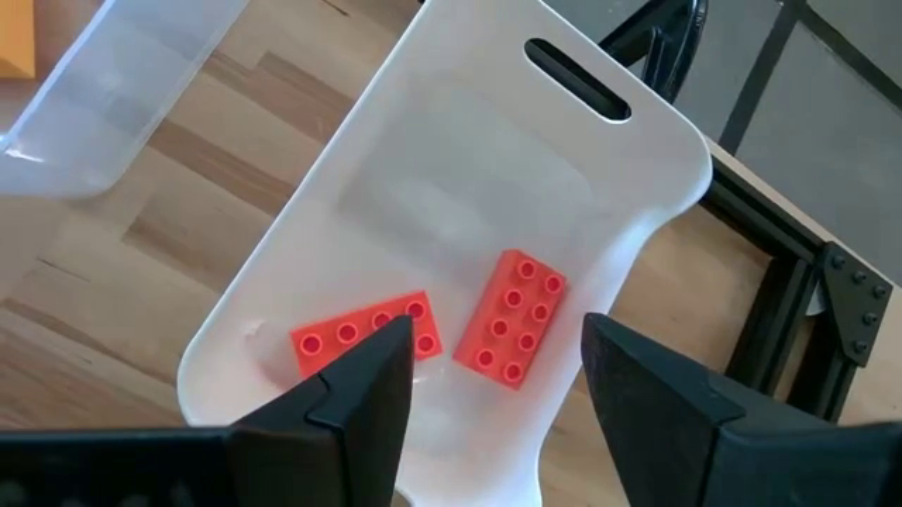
Question: From the camera's view, which way, right or left, would the gripper need to slide to meet the orange block seen at column 17, row 33?
Answer: Left

Question: If someone said the camera shows the red block seen at column 324, row 338 on the gripper's left, would you disagree or agree?
Answer: Agree

Question: If the camera panned left, would the orange block seen at column 17, row 33's distance from the centre of the view grow?
Answer: No

